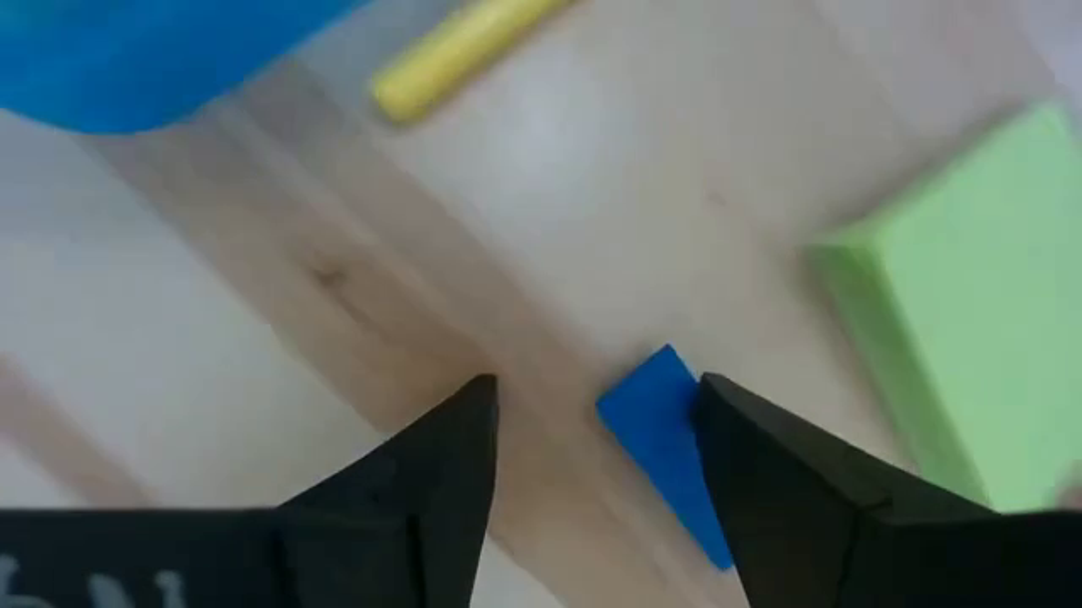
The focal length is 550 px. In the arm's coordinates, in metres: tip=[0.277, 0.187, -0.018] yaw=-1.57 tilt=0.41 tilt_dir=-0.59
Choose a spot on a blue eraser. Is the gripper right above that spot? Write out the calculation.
Blue eraser: at (644, 407)
Where the gripper would land: (597, 403)
Error right in the image ≈ 0.007 m
Error up in the image ≈ 0.000 m
Image right, in the arm's axes = (cos(yaw), sin(yaw)) = (cos(-1.57), sin(-1.57)) = (0.001, -1.000)
Image up, in the arm's axes = (-sin(yaw), cos(yaw)) = (1.000, 0.001)
Move = error right * image right + error up * image up = 0.007 * (0.001, -1.000) + 0.000 * (1.000, 0.001) = (0.000, -0.007) m
Goal = tip + move = (0.277, 0.187) + (0.000, -0.007) = (0.277, 0.180) m
Distance to move = sqrt(0.000^2 + (-0.007)^2) = 0.007 m
Lined up (within 0.02 m)? 0.007 < 0.02, so yes
